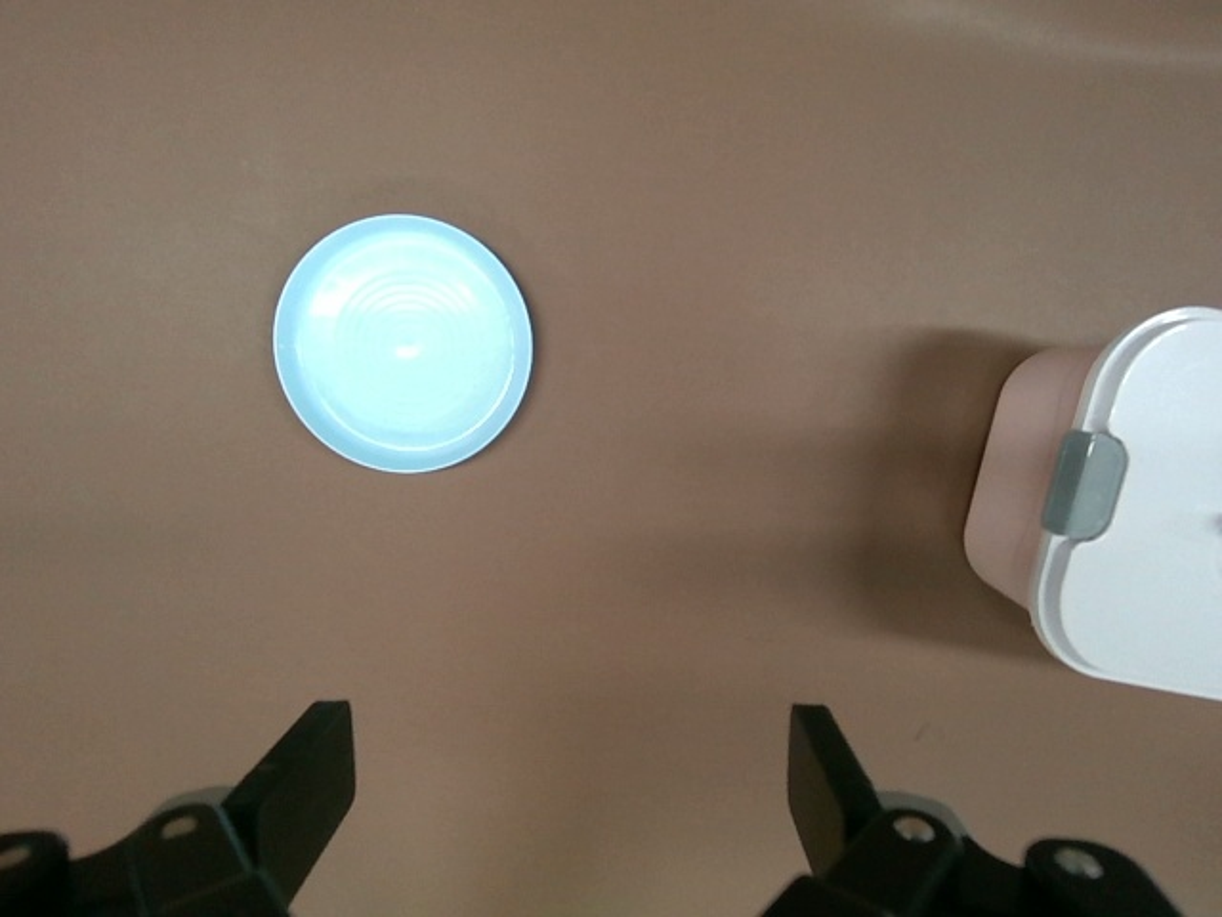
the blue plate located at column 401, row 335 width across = 0.185 m
